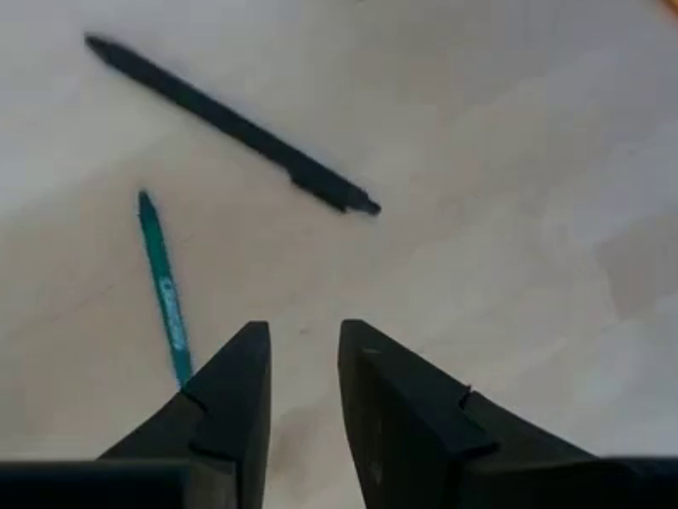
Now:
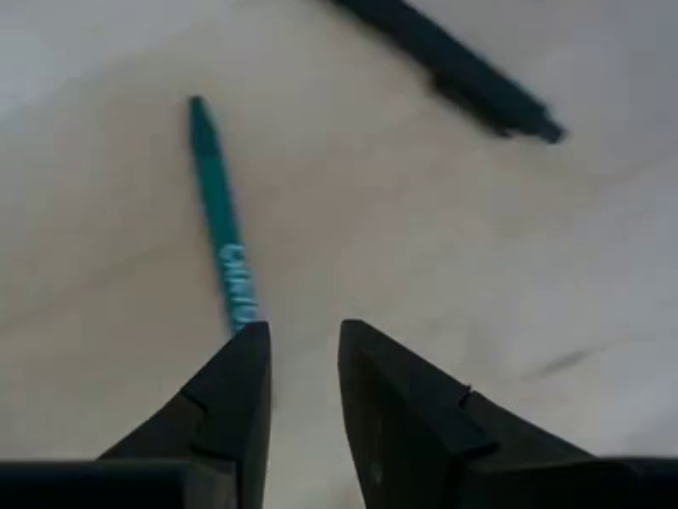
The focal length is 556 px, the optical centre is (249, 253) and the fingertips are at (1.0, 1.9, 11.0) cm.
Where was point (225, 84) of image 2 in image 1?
[160, 183]
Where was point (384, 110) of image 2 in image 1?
[260, 197]
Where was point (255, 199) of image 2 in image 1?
[180, 253]
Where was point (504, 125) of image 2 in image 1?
[341, 205]
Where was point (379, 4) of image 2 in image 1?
[252, 134]
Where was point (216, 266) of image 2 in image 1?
[156, 292]
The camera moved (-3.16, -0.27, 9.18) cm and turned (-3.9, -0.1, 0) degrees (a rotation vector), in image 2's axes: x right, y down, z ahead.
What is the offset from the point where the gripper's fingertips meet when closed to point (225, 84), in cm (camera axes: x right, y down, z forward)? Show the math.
Same point in image 1: (160, 183)
Lens distortion: small
With the camera's turn undone = (160, 183) rotated by (3.9, 0.1, 0) degrees = (160, 144)
Parallax in x = 160 − 225 = -65 px
Pixels from centre = 160 − 249 = -89 px
Depth = (focal length × move right − pixels from centre × move ahead) / parallax = (556 × (-3.16) − (-89) × 9.18) / (-65) = (-1756.96 − (-817.02)) / (-65) = -939.94 / (-65) = 14.5 cm
Right of the camera = (x − centre x) × depth / focal length = (225 − 249) × 14.5 / 556 = -0.6 cm
Down from the camera = (y − centre y) × depth / focal length = (84 − 253) × 14.5 / 556 = -4.4 cm
Offset = (right, down, depth) − fingertips = (-0.6, -4.4, 14.5) − (1.0, 1.9, 11.0) = (-1.6, -6.3, 3.5) cm
Is that point where the fingertips would close? no
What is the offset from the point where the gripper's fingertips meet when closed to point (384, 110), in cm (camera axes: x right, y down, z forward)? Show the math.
Same point in image 1: (260, 197)
Lens distortion: small
With the camera's turn undone = (260, 197) rotated by (3.9, 0.1, 0) degrees = (261, 158)
Parallax in x = 261 − 384 = -123 px
Pixels from centre = 261 − 249 = 12 px
Depth = (focal length × move right − pixels from centre × move ahead) / parallax = (556 × (-3.16) − 12 × 9.18) / (-123) = (-1756.96 − 110.16) / (-123) = -1867.12 / (-123) = 15.2 cm
Right of the camera = (x − centre x) × depth / focal length = (384 − 249) × 15.2 / 556 = 3.7 cm
Down from the camera = (y − centre y) × depth / focal length = (110 − 253) × 15.2 / 556 = -3.9 cm
Offset = (right, down, depth) − fingertips = (3.7, -3.9, 15.2) − (1.0, 1.9, 11.0) = (2.7, -5.8, 4.2) cm
Is that point where the fingertips would close? no
